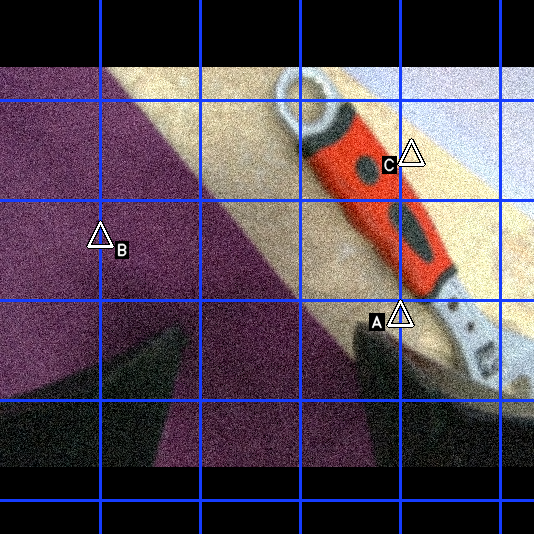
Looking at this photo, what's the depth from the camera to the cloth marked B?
5.6 inches

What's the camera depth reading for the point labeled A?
7.6 inches

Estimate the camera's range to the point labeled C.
7.4 inches

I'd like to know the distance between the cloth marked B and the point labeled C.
6.2 inches

